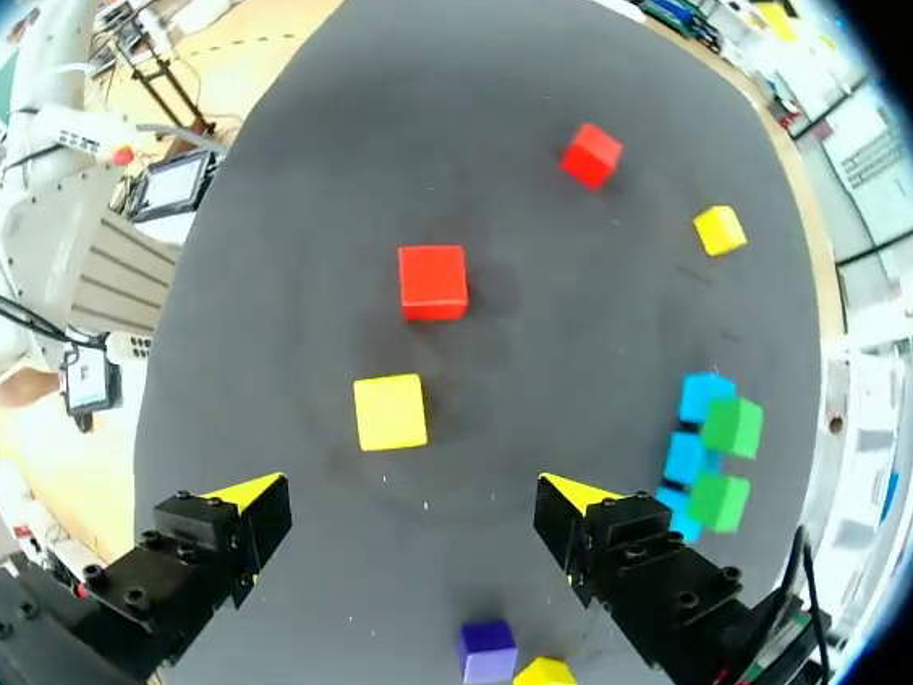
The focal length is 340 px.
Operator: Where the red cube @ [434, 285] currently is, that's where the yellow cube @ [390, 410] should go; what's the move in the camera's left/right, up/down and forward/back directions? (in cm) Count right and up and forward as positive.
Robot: [+1.9, +5.6, +0.8]
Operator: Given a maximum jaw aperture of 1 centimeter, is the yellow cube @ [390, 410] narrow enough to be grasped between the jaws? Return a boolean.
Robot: false
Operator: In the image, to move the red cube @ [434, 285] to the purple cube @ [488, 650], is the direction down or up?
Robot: down
